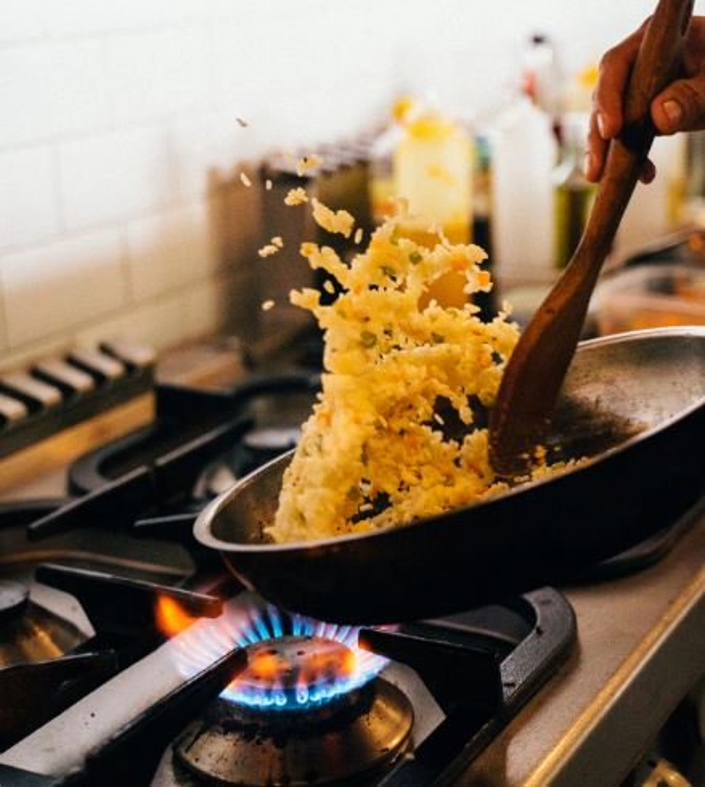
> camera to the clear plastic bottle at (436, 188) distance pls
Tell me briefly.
2.23 metres from the camera.
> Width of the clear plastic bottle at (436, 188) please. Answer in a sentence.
My estimate is 0.09 metres.
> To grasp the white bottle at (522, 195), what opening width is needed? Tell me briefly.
0.07 metres, roughly.
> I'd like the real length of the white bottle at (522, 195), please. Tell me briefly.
Estimated 0.23 metres.
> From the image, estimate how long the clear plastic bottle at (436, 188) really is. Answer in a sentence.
I make the clear plastic bottle at (436, 188) about 0.24 metres.
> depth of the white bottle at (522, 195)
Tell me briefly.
Maybe 2.34 metres.
